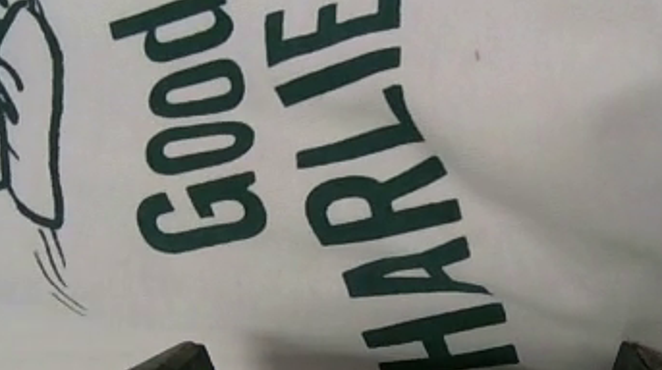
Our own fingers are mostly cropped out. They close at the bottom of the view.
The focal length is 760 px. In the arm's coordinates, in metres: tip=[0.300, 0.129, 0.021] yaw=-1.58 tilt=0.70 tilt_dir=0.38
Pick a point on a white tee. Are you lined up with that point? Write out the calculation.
White tee: at (408, 106)
Where the gripper would land if it went straight down: (427, 351)
Error right in the picture ≈ -0.003 m
Error up in the picture ≈ 0.049 m
Picture right, in the arm's axes = (cos(yaw), sin(yaw)) = (cos(-1.58), sin(-1.58)) = (-0.009, -1.000)
Picture up, in the arm's axes = (-sin(yaw), cos(yaw)) = (1.000, -0.009)
Move = error right × picture right + error up × picture up = -0.003 × (-0.009, -1.000) + 0.049 × (1.000, -0.009) = (0.049, 0.003) m
New position = tip + move = (0.300, 0.129) + (0.049, 0.003) = (0.349, 0.132) m
Distance to move = √(0.049² + 0.003²) = 0.049 m
Lined up (within 0.02 m)? 0.049 ≥ 0.02, so no
